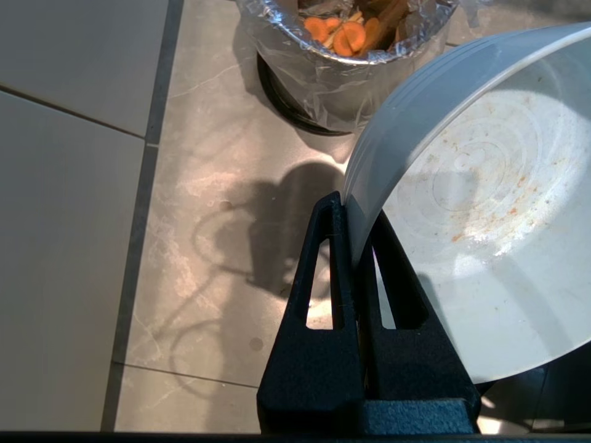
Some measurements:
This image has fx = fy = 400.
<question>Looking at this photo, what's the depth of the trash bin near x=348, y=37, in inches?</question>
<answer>Approximately 23.5 inches.</answer>
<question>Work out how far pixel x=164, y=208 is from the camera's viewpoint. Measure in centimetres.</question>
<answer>Approximately 64.4 centimetres.</answer>
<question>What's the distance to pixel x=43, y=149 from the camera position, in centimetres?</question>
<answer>Approximately 33.3 centimetres.</answer>
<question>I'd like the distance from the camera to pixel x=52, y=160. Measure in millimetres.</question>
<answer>Approximately 347 millimetres.</answer>
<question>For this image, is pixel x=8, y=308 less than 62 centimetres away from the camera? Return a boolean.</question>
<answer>True</answer>
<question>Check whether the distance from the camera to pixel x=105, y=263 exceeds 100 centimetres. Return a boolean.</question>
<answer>False</answer>
